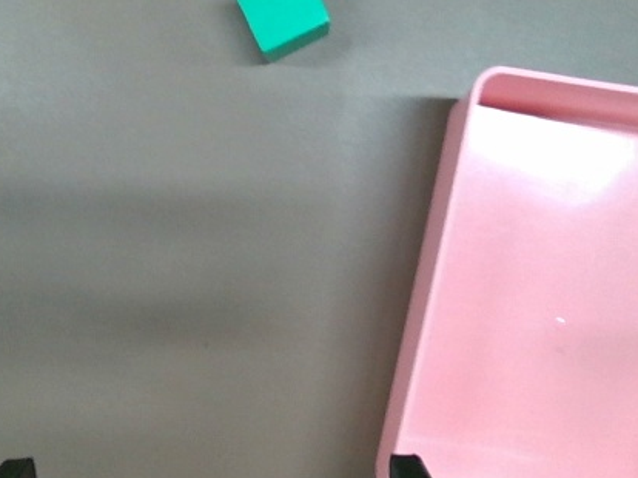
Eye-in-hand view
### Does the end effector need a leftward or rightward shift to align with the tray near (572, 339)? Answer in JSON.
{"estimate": "right"}

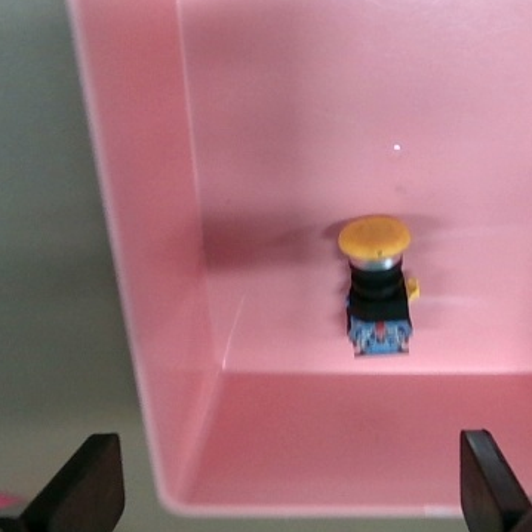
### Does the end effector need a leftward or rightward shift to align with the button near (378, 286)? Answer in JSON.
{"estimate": "right"}

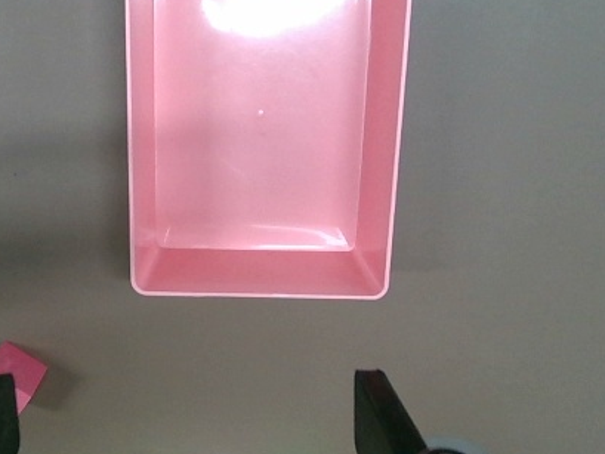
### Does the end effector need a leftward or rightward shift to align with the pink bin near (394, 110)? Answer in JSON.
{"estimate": "right"}

